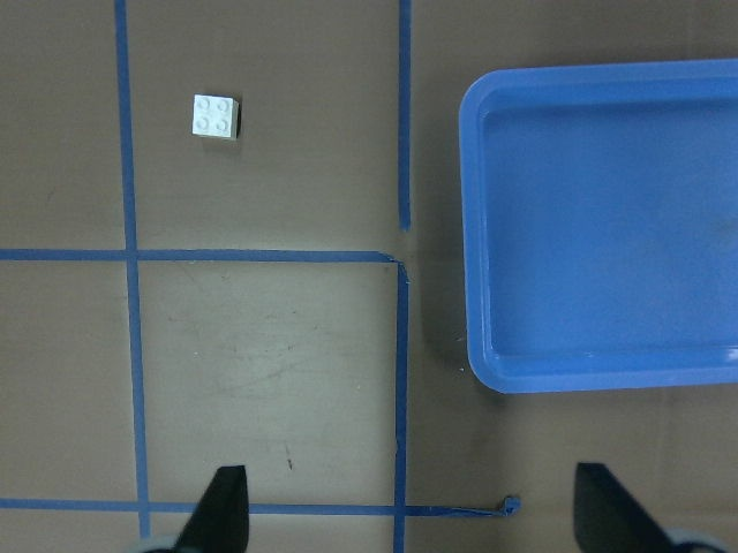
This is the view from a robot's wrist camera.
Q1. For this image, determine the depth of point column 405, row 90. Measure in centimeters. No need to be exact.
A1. 45 centimeters

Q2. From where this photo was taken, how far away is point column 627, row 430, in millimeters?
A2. 489 millimeters

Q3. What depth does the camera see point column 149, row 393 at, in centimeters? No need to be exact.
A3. 49 centimeters

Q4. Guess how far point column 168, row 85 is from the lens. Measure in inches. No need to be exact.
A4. 18 inches

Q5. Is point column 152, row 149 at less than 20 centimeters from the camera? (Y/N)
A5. N

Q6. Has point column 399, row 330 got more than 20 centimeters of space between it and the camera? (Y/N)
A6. Y

